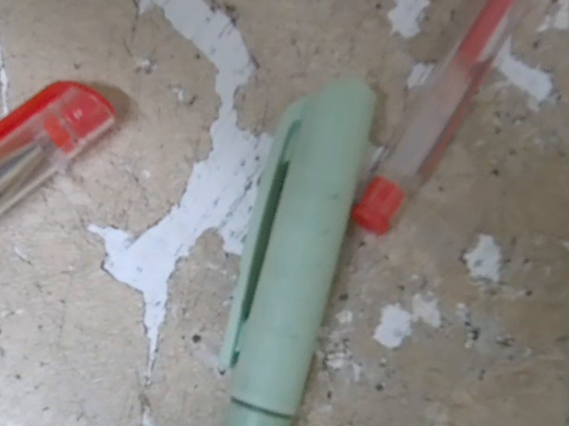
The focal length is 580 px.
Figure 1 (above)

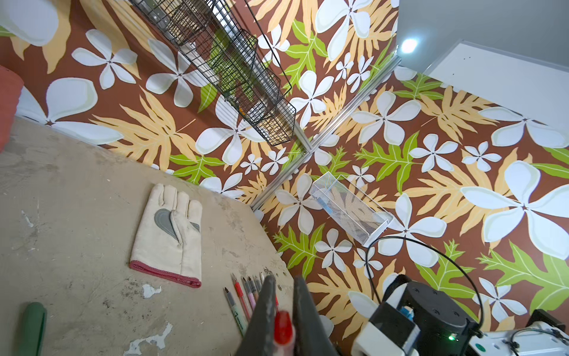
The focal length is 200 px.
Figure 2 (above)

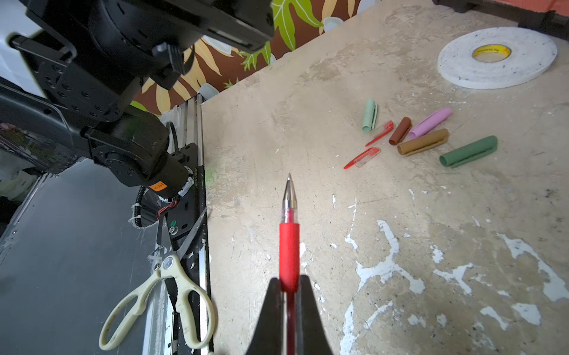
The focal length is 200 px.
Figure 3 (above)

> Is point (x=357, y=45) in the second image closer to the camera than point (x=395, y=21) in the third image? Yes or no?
No
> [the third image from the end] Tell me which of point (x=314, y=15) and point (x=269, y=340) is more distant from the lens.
Point (x=314, y=15)
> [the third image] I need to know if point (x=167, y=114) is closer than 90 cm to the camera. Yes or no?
Yes
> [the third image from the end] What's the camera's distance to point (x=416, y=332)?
11.5 cm
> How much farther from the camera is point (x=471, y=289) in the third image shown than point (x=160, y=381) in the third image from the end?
6.3 cm
